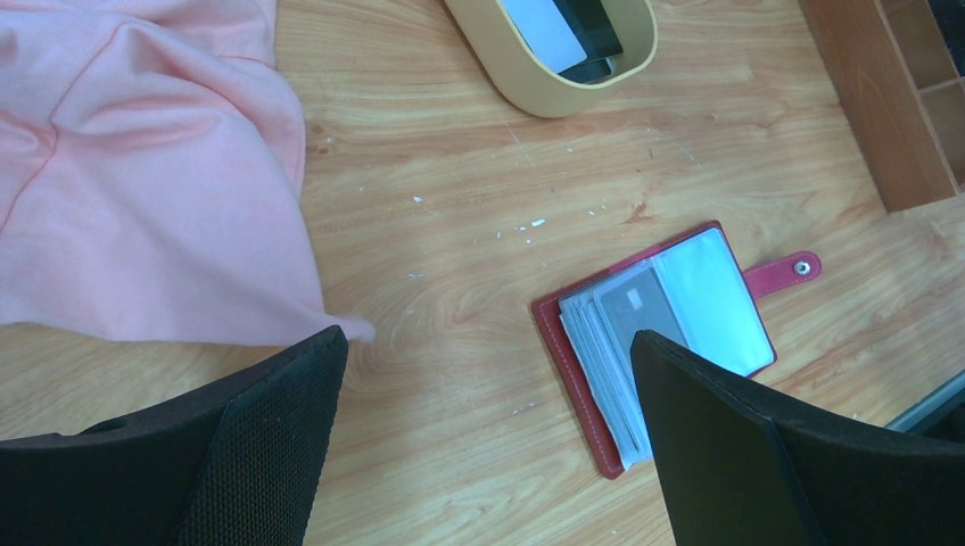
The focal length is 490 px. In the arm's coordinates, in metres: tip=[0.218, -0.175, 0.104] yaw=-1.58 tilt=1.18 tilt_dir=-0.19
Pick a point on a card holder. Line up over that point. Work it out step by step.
Card holder: pixel (775, 275)
Where the gripper would land: (410, 365)
Offset right in the picture ≈ 0.249 m
Offset up in the picture ≈ 0.074 m
Picture right, in the arm's axes = (cos(yaw), sin(yaw)) = (cos(-1.58), sin(-1.58)) = (-0.009, -1.000)
Picture up, in the arm's axes = (-sin(yaw), cos(yaw)) = (1.000, -0.009)
Move = offset right × picture right + offset up × picture up = 0.249 × (-0.009, -1.000) + 0.074 × (1.000, -0.009) = (0.072, -0.250) m
Goal = tip + move = (0.218, -0.175) + (0.072, -0.250) = (0.290, -0.425) m
Length of the move = √(0.072² + (-0.250)²) = 0.260 m
Lined up before moving (within 0.02 m)? 0.260 ≥ 0.02, so no
